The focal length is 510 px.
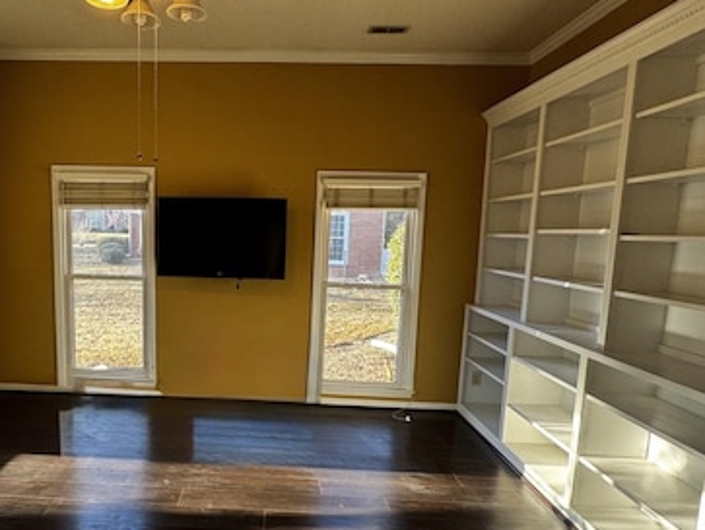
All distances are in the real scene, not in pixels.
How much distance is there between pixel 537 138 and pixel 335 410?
2576 mm

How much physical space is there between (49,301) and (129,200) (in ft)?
3.84

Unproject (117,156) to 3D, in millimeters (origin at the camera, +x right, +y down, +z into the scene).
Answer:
(-1998, -923, 4039)

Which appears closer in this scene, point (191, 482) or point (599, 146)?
point (191, 482)

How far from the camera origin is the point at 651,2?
3205mm

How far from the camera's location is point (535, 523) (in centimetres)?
290

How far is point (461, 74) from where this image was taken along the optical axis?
4.40m

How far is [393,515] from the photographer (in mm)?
2784

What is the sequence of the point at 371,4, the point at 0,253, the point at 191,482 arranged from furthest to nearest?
the point at 0,253
the point at 371,4
the point at 191,482

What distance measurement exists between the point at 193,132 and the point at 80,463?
2.69m

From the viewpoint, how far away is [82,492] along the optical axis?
2.57m

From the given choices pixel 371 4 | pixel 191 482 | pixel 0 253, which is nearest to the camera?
pixel 191 482

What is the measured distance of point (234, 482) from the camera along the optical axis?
2903 mm

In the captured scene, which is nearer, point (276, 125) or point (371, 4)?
point (371, 4)

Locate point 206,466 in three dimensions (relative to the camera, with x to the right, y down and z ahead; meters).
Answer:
(-0.94, 1.29, 3.06)

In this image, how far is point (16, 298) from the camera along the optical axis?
13.2 ft

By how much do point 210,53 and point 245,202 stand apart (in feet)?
4.08

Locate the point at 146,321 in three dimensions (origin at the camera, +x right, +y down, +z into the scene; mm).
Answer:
(-1835, 501, 4210)

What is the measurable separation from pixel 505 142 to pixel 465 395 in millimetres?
2071

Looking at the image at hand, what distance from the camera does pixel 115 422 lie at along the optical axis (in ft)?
11.8

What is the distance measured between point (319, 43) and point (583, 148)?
199 cm

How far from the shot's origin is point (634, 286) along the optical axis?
9.63 feet

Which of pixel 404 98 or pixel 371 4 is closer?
pixel 371 4
